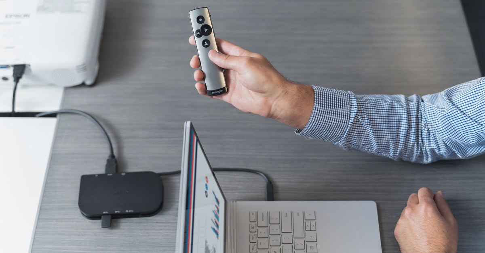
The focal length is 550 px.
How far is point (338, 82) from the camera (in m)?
0.960
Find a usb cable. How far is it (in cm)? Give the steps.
Pixel: (16, 80)
Edge pixels: (11, 115), (20, 65)
Size in pixels = √((20 − 11)² + (115 − 65)²) = 51 px
Actual size ≈ 8.4 cm
Distance from the camera = focal length × actual size ÷ size in pixels = 550 × 8.4 ÷ 51 = 90.6 cm
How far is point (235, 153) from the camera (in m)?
0.894
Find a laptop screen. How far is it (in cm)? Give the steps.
Pixel: (200, 200)
Edge pixels: (188, 122), (206, 252)
Size in pixels = √((206 − 188)² + (252 − 122)²) = 131 px
Actual size ≈ 16.5 cm
Distance from the camera = focal length × actual size ÷ size in pixels = 550 × 16.5 ÷ 131 = 69.3 cm
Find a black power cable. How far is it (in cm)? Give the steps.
Pixel: (237, 170)
Edge pixels: (157, 173), (271, 183)
Size in pixels = √((271 − 157)² + (183 − 173)²) = 114 px
Actual size ≈ 17.9 cm
Distance from the camera = focal length × actual size ÷ size in pixels = 550 × 17.9 ÷ 114 = 86.4 cm
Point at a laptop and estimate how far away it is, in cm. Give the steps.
Pixel: (264, 217)
Edge pixels: (180, 199), (379, 240)
Size in pixels = √((379 − 180)² + (240 − 199)²) = 203 px
Actual size ≈ 30.1 cm
Distance from the camera = focal length × actual size ÷ size in pixels = 550 × 30.1 ÷ 203 = 81.6 cm
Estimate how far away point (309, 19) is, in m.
1.037
